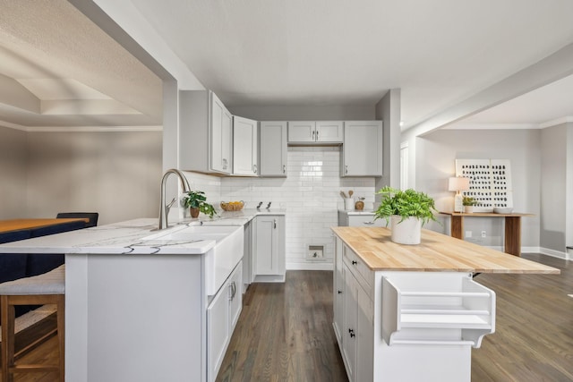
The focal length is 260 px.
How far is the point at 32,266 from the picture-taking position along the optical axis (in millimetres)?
2572

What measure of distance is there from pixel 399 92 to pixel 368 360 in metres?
3.34

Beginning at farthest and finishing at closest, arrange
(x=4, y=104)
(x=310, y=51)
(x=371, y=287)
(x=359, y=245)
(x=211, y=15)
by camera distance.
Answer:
(x=4, y=104)
(x=310, y=51)
(x=211, y=15)
(x=359, y=245)
(x=371, y=287)

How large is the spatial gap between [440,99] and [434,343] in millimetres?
3858

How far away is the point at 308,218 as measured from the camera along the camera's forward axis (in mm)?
4254

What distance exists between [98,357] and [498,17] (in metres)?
3.53

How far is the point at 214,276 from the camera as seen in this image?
4.76ft

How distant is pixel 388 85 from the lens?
3.41 m

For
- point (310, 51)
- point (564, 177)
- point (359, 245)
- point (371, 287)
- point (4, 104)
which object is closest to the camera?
point (371, 287)

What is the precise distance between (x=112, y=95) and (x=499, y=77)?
5029mm

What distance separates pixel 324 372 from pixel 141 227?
1.69 m

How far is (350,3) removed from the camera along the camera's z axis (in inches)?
75.1

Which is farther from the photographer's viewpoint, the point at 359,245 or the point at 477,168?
the point at 477,168

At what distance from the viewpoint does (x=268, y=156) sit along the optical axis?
396cm

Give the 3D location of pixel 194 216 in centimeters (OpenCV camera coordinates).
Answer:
(-98, 27, 277)

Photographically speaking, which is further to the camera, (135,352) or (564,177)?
(564,177)

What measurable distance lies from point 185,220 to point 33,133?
195 inches

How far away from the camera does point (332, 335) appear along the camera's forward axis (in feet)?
7.36

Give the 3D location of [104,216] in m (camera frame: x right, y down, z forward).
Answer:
(-3.64, 0.50, 5.21)

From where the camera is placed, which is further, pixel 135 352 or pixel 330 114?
pixel 330 114

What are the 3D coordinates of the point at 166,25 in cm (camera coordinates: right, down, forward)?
(-99, -137, 216)

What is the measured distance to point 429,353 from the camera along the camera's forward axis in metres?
1.17

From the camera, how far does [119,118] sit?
4.67 metres
